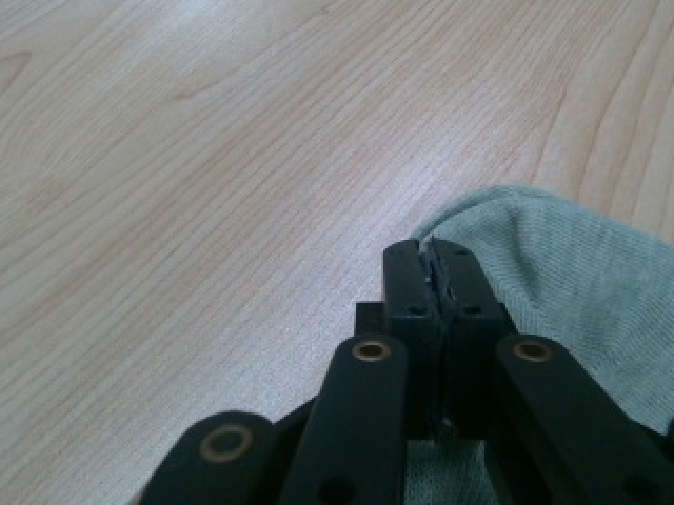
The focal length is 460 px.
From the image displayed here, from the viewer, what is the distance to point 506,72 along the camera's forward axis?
143mm

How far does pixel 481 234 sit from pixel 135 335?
8.9 centimetres

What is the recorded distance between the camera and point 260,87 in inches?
5.69

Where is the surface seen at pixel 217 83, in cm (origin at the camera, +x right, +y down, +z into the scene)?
(-3.7, -5.3, 14.6)

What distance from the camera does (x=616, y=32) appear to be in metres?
0.146

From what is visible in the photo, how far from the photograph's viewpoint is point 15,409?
11.5 centimetres

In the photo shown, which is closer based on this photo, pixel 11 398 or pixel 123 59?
pixel 11 398

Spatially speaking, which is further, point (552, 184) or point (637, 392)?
point (552, 184)

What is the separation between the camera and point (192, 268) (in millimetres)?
125

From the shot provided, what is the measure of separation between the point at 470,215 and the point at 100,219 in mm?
100

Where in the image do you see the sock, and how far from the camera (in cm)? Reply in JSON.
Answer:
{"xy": [605, 316], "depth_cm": 9.4}

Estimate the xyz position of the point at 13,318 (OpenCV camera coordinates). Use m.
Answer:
(-0.081, 0.017, 0.123)

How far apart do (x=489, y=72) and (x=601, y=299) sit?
0.276 feet

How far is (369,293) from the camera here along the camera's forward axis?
0.120 m

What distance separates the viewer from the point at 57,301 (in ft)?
0.406

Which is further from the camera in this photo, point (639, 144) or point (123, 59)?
point (123, 59)

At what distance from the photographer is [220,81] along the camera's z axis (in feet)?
0.480

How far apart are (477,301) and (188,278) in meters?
0.078
